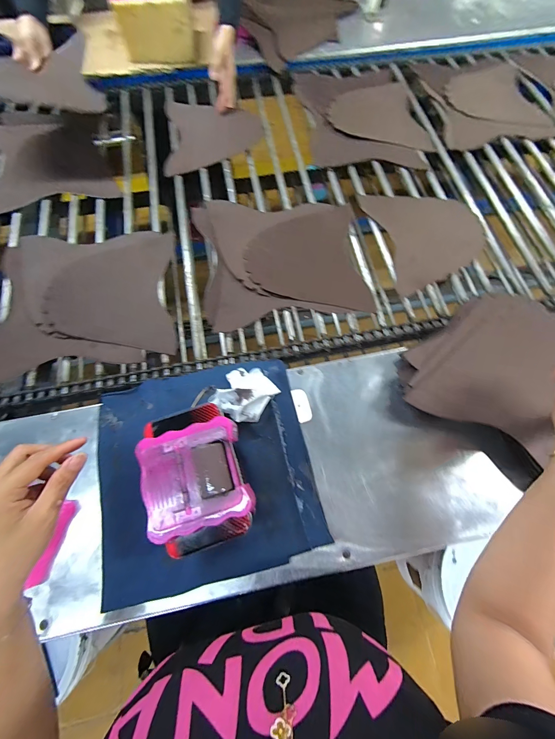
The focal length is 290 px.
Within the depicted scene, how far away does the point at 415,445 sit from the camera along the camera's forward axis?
17.97 inches

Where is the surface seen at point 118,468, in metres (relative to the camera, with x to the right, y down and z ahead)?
(-0.229, 0.144, 0.425)

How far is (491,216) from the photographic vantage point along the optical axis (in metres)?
0.646

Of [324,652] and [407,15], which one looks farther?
[407,15]

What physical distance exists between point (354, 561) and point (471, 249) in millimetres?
618

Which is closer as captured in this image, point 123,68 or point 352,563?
point 352,563

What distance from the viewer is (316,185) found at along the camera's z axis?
2.212 ft

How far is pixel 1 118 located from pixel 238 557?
3.732 ft

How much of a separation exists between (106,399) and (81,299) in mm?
234

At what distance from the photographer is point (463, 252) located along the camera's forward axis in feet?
1.972

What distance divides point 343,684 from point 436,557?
0.719m

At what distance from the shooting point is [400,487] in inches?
17.18

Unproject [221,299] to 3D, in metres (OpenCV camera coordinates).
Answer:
(-0.104, -0.130, 0.544)

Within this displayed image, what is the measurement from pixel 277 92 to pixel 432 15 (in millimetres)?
614

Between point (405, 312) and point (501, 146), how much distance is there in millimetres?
553

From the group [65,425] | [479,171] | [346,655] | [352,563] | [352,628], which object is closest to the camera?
[346,655]

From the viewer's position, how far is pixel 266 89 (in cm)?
78.0

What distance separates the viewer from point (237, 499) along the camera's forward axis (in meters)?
0.310

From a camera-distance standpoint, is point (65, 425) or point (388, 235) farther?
point (388, 235)

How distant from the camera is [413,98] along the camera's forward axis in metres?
0.749

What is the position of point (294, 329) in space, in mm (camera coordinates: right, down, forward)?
(31, -74, 542)

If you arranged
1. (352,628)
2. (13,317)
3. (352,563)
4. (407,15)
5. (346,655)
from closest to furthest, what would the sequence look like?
1. (346,655)
2. (352,628)
3. (352,563)
4. (13,317)
5. (407,15)

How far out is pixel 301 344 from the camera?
0.534 meters
